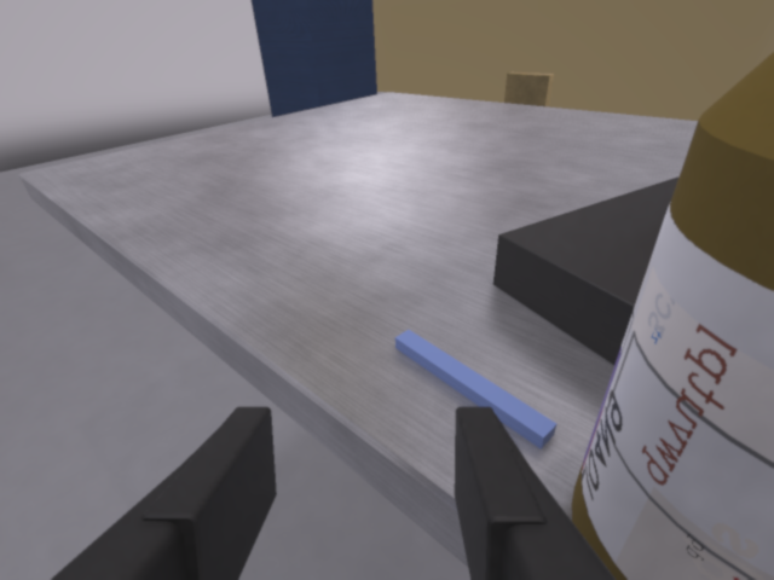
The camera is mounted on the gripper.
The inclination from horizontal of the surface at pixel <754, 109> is 56°.
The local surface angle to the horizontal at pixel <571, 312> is 90°.
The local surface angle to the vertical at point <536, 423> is 89°.
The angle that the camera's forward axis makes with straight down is 57°.
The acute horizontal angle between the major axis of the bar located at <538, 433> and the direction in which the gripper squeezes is 47°.
